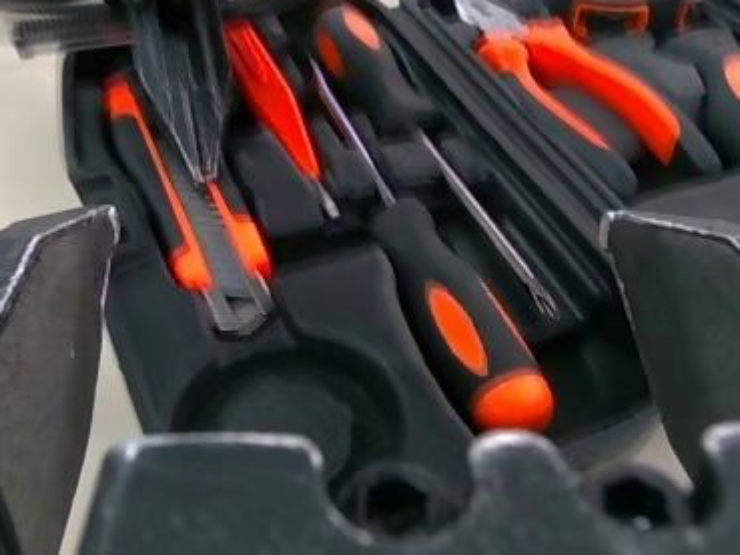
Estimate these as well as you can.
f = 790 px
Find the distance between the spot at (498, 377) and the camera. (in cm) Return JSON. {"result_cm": 20.7}
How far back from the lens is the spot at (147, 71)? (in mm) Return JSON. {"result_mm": 262}
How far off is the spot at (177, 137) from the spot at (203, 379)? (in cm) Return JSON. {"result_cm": 9.3}
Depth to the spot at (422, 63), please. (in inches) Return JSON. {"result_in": 12.3}
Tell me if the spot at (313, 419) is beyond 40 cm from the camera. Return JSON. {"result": false}
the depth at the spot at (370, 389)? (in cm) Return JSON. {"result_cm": 20.9}
